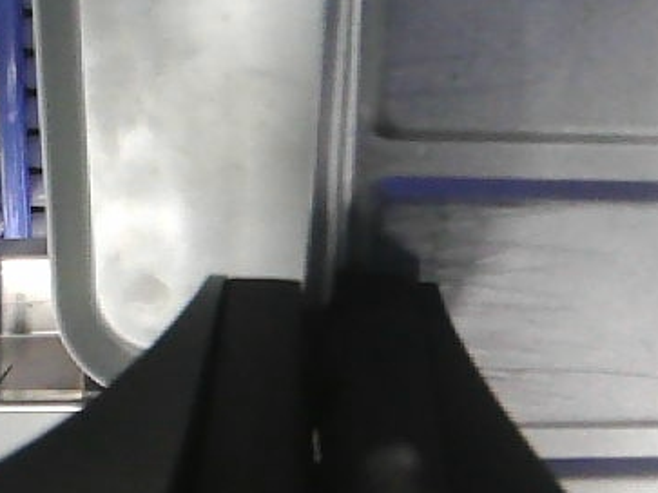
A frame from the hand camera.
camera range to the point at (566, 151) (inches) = 5
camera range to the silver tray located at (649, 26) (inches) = 5
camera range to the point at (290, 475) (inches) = 3
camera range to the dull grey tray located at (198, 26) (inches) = 11
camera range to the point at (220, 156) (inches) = 11
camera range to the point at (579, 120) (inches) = 5
